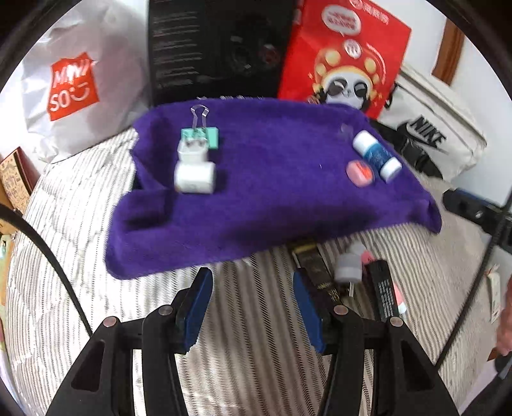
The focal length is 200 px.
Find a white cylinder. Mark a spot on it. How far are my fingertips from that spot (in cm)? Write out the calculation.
Where the fingertips would meet: at (252, 273), depth: about 13.1 cm
White cylinder: at (192, 178), depth: about 15.4 cm
Forward = object depth - fingertip depth = 15.4 - 13.1 = 2.3 cm
Right of the fingertips: about -4.9 cm
Down from the fingertips: about -7.1 cm
Total distance = sqrt(forward^2 + right^2 + down^2) = sqrt(2.3^2 + (-4.9)^2 + (-7.1)^2) = 8.9 cm
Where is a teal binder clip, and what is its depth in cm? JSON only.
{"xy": [196, 133], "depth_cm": 20.0}
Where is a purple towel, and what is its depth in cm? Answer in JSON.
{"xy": [281, 158], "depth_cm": 21.6}
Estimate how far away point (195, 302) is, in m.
0.083
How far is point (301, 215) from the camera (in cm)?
17.5
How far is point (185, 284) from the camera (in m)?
0.134
